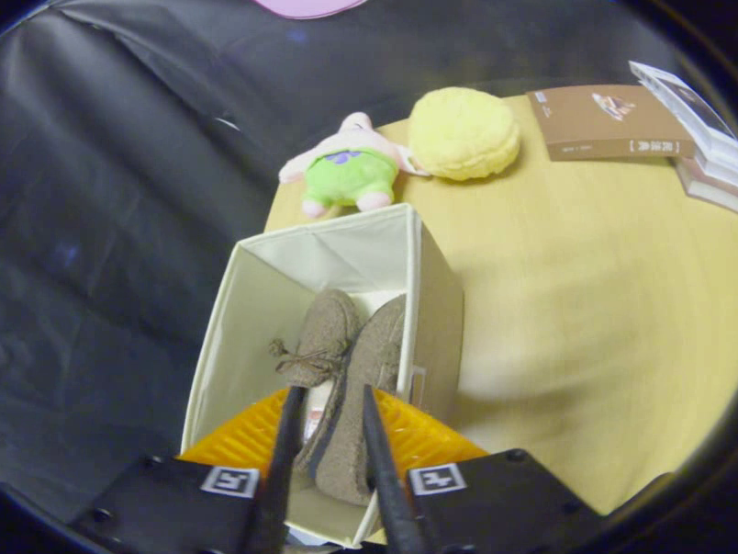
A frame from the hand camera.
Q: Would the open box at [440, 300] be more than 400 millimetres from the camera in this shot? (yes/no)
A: no
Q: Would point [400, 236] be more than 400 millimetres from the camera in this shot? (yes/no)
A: no
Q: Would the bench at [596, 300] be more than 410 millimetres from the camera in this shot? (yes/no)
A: no
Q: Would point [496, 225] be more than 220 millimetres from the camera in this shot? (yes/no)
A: yes
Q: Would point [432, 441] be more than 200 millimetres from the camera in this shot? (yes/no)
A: no
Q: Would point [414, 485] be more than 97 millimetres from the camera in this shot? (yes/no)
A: no
